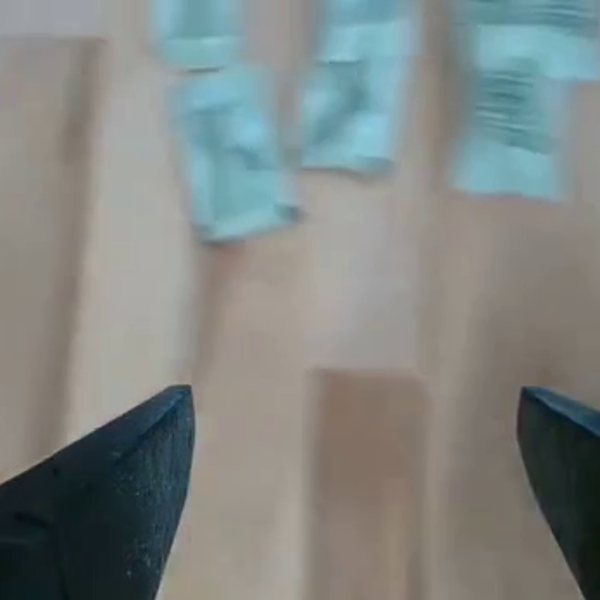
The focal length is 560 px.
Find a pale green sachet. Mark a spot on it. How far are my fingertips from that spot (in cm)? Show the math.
Where the fingertips would meet: pixel (366, 407), depth ≈ 10.9 cm
Pale green sachet: pixel (242, 192), depth ≈ 20.5 cm
Ahead = object depth − fingertip depth = 20.5 − 10.9 = 9.6 cm
Right of the fingertips ≈ -3.6 cm
Down from the fingertips ≈ -6.2 cm
Distance = √(ahead² + right² + down²) = √(9.6² + (-3.6)² + (-6.2)²) = 12.0 cm
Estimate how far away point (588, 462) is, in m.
0.084
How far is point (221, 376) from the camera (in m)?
0.203
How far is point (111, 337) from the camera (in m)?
0.204
